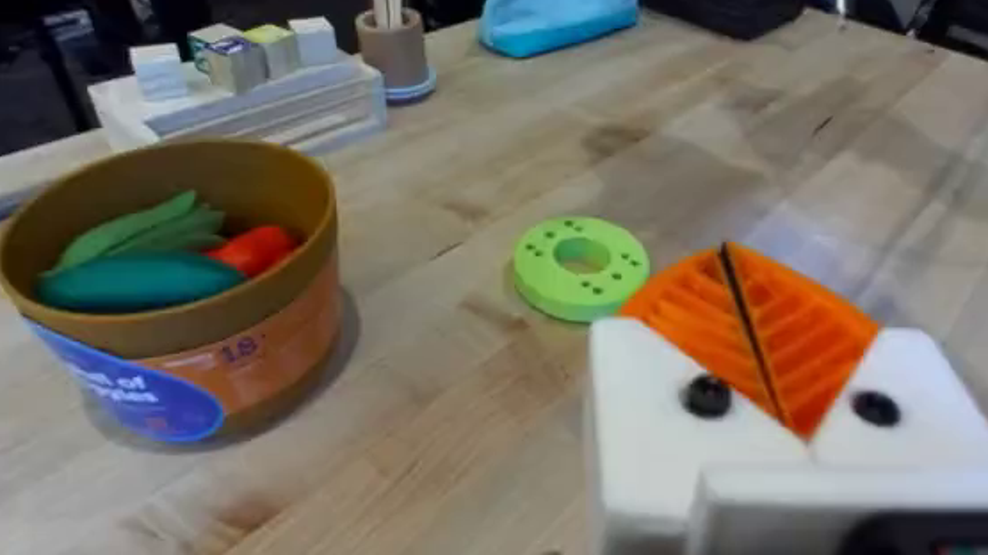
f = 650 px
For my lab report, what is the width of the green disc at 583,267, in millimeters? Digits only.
86
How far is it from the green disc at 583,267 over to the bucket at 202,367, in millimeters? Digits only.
232
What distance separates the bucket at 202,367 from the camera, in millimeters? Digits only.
272
